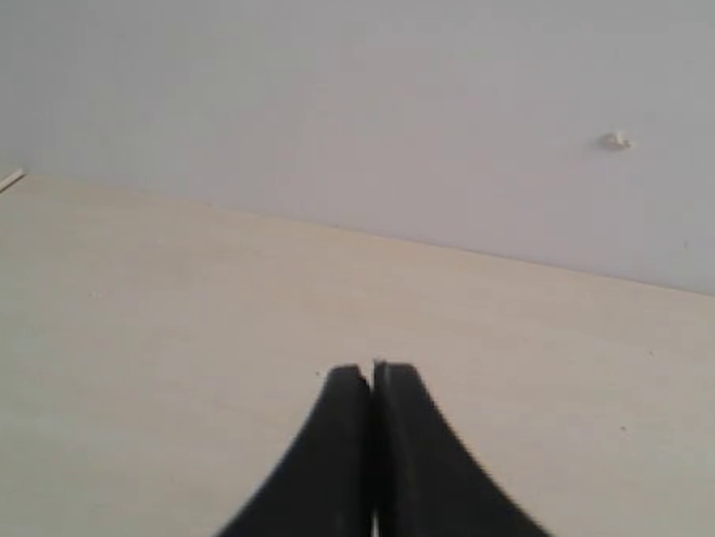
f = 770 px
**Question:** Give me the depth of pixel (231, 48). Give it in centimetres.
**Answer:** From the viewpoint of this photo, pixel (231, 48) is 63.1 centimeters away.

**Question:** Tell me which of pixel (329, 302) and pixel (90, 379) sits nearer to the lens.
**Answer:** Looking at pixel (329, 302) and pixel (90, 379), the camera sits closer to pixel (90, 379).

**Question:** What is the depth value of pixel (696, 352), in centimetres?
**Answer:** The distance between the camera and pixel (696, 352) comes out to 61.4 centimeters.

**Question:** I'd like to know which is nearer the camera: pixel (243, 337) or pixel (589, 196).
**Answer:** In this photo, of pixel (243, 337) and pixel (589, 196), the one closer to the camera is pixel (243, 337).

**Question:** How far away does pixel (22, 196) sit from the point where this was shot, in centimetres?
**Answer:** Along the camera's viewing axis, pixel (22, 196) is 68.9 centimeters out.

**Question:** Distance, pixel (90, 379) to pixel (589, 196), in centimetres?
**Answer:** Measured point to point, pixel (90, 379) and pixel (589, 196) are 42.5 centimeters apart.

